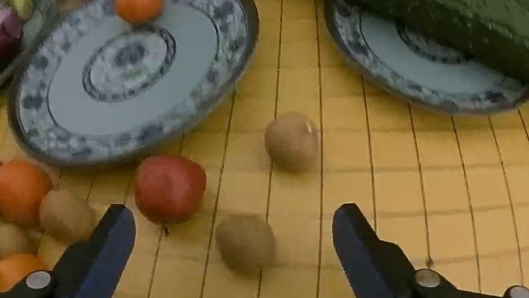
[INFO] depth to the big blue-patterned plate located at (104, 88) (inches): 8
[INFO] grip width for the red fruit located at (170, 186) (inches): 1
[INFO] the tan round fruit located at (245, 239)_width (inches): 1
